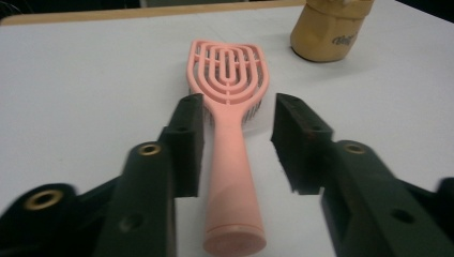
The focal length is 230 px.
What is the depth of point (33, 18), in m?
0.359
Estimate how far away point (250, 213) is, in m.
0.111
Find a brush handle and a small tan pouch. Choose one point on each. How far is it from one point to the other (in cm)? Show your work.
Brush handle: at (233, 227), depth ≈ 10.3 cm
Small tan pouch: at (326, 31), depth ≈ 28.0 cm
Gap across the image ≈ 20.0 cm
Depth gap = 28.0 - 10.3 = 17.7 cm
Straight-line distance = sqrt(gap across the image^2 + depth gap^2) = sqrt(20.0^2 + 17.7^2) = 26.7 cm
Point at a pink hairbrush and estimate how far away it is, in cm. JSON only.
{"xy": [227, 70], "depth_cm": 21.6}
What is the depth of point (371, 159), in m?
0.071
